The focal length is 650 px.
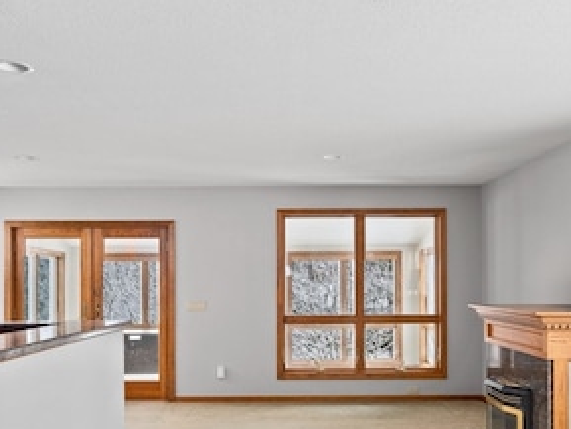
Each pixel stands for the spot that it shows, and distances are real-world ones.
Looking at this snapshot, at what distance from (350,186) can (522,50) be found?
403 centimetres

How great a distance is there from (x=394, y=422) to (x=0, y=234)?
15.0 ft

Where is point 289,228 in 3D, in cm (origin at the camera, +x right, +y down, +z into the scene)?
(4, 17, 712)

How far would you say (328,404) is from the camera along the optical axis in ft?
21.7

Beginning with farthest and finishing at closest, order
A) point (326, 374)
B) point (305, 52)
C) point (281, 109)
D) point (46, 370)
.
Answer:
point (326, 374) → point (281, 109) → point (305, 52) → point (46, 370)

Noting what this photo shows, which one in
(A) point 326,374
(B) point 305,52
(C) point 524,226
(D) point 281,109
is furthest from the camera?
(A) point 326,374

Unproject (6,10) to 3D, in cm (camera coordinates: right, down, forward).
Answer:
(-106, -76, 262)

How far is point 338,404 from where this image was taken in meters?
6.60

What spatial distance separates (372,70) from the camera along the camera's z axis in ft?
10.9

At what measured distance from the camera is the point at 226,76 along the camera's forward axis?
3.40 meters

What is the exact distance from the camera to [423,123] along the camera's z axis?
441 cm

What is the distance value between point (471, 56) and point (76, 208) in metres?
5.11

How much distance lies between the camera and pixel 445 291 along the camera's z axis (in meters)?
7.03

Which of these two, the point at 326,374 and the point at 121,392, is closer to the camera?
the point at 121,392

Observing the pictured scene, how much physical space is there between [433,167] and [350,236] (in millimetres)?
1476

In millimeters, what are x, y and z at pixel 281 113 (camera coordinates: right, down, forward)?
(-23, -607, 4142)

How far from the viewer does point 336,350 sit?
7003 mm

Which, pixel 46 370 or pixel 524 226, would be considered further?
pixel 524 226

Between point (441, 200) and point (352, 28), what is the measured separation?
458 cm

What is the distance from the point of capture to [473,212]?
23.2ft

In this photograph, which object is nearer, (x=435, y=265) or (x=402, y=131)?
(x=402, y=131)

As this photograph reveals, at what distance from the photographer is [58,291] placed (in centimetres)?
720

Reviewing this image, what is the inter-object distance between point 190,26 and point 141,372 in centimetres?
507
